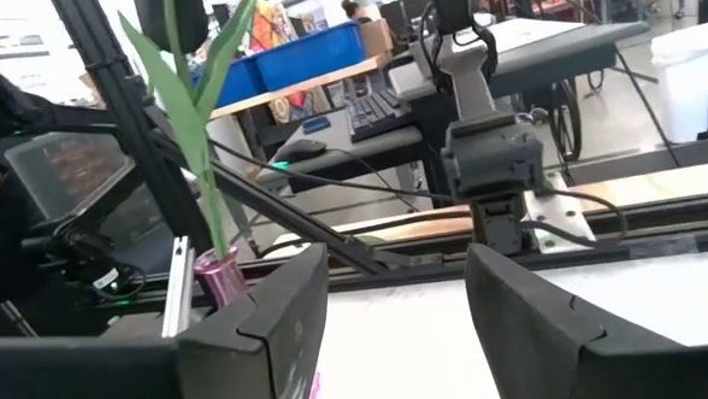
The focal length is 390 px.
Query: How far is pixel (160, 194) from me, looking through this camera?
a. 100.1cm
b. 46.2cm
Result: b. 46.2cm
Query: how far away is pixel (668, 172) from the camera in this shot
a. 72.9cm
b. 20.7cm
c. 31.5cm
d. 48.0cm
Result: d. 48.0cm
Query: Who's closer to the camera, pixel (104, 289) or pixel (359, 297)?
a. pixel (104, 289)
b. pixel (359, 297)
Result: b. pixel (359, 297)
Query: Is pixel (446, 286) at a shallower depth than pixel (260, 56)?
a. Yes
b. No
Result: a. Yes
